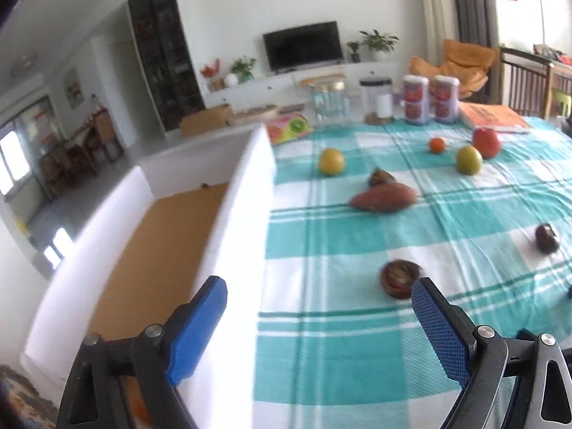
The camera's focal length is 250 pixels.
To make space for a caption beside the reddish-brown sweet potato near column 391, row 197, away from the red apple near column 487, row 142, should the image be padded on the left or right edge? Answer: Left.
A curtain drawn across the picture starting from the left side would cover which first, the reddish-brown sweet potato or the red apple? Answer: The reddish-brown sweet potato.
